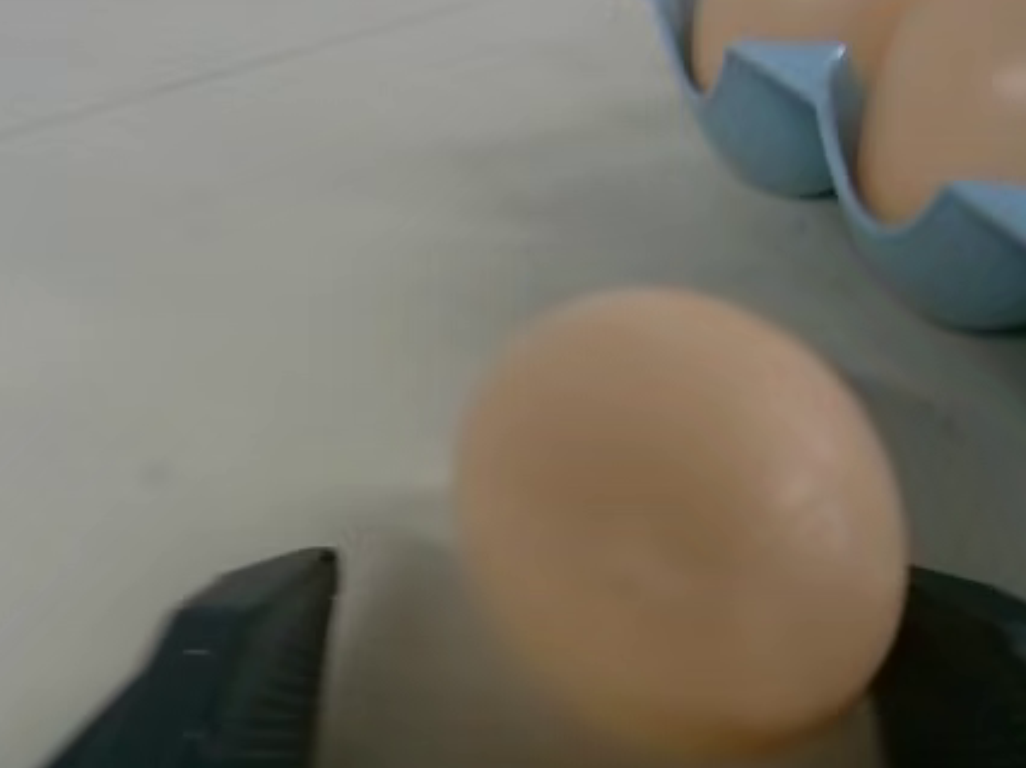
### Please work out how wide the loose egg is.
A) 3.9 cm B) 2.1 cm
A)

